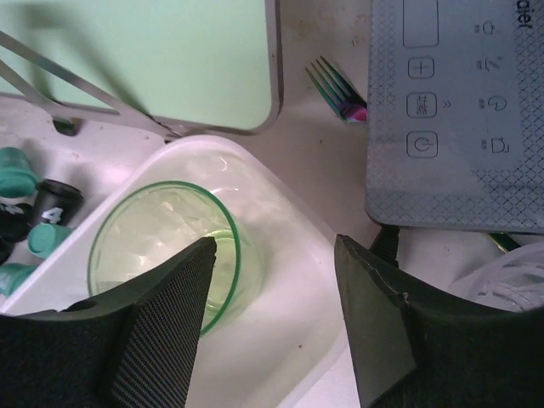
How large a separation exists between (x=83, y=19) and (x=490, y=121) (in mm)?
248

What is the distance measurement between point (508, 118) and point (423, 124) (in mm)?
45

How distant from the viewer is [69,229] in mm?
262

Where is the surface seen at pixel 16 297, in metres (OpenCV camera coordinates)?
(-0.168, 0.060, 0.216)

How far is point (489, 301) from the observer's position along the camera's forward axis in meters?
0.20

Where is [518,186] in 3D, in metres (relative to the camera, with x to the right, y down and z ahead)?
(0.131, -0.010, 0.178)

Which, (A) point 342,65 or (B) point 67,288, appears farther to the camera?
(A) point 342,65

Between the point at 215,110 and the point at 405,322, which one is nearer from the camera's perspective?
the point at 405,322

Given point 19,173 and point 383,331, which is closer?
point 383,331

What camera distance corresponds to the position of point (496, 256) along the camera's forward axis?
211 mm

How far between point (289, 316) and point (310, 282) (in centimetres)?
2.8

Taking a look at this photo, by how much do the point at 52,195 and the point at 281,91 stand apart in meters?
0.21

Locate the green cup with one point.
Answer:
(162, 246)

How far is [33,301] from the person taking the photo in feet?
0.75

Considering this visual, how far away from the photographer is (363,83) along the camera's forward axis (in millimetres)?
263

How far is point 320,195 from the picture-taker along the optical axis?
250 millimetres

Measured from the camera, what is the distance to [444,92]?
0.20 meters

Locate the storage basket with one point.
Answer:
[263, 183]

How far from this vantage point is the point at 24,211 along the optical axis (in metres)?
0.29
